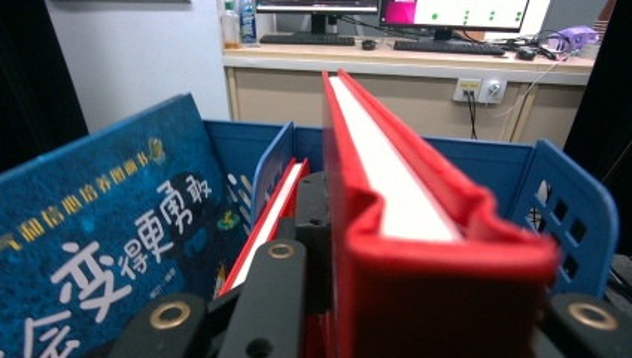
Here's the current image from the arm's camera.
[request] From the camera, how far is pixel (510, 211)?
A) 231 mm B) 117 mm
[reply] A
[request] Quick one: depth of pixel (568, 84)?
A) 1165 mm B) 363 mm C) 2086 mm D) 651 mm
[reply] A
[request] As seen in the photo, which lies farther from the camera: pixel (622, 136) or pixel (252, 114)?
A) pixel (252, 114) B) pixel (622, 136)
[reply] A
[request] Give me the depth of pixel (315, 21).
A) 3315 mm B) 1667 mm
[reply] B
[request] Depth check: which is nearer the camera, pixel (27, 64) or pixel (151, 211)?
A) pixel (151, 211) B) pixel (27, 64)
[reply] A
